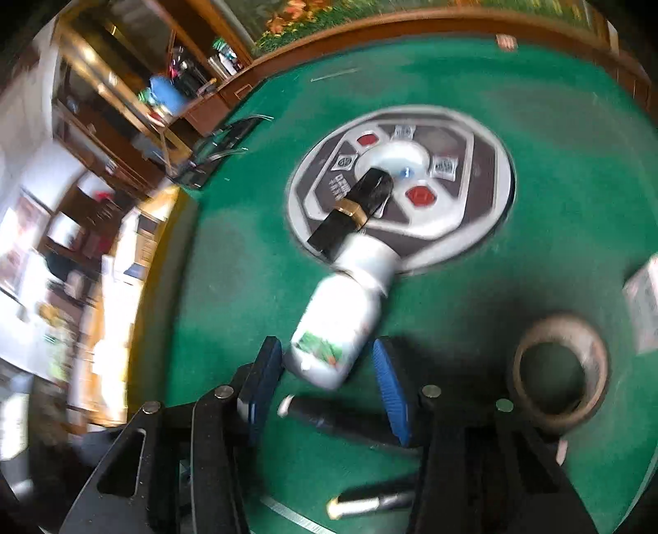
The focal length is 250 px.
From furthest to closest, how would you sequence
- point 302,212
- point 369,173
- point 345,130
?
point 345,130 > point 302,212 > point 369,173

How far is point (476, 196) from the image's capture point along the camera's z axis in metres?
0.141

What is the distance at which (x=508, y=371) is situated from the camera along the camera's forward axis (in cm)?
9.6

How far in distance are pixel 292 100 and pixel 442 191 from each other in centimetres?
32.5

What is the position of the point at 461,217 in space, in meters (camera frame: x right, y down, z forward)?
(0.084, -0.038, 0.140)

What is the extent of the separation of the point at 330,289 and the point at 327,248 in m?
0.037

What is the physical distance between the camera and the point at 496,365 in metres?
0.100

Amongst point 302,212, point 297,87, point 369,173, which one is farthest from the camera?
point 297,87

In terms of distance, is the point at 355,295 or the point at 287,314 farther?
the point at 287,314

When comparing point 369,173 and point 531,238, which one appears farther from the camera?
point 369,173

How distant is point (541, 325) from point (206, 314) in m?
0.237

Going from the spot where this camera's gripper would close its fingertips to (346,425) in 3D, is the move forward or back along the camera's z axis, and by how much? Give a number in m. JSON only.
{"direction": "back", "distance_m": 0.024}

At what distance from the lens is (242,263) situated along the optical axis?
20.8 centimetres

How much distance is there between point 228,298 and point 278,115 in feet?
0.970

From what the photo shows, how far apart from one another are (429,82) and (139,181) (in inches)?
153.56

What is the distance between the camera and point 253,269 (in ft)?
0.650

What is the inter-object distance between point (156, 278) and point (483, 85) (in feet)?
1.355

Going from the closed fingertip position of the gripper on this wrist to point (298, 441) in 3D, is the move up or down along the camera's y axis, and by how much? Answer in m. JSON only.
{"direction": "down", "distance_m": 0.060}

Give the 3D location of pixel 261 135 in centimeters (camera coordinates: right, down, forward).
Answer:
(-9.6, -20.3, 31.3)

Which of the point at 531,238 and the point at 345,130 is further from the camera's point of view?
the point at 345,130

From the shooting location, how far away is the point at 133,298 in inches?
9.70

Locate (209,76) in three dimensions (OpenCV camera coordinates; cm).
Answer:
(-72.5, -123.2, 105.6)

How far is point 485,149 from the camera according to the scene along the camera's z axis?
15.1cm

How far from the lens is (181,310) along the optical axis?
221 mm

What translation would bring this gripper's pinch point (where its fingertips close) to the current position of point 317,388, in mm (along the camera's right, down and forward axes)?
(-7, 28, 6)

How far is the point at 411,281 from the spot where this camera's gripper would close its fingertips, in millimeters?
58

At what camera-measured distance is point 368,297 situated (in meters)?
0.124
